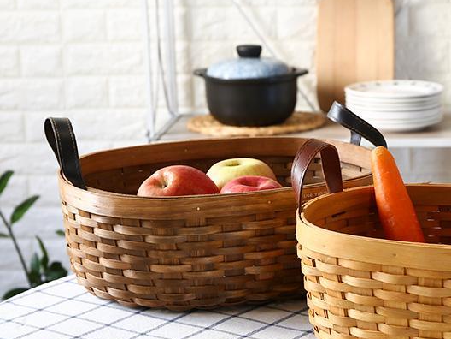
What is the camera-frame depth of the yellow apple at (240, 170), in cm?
288.9
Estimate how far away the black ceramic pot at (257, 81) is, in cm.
373.8
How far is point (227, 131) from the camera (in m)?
3.78
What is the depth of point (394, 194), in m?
2.71
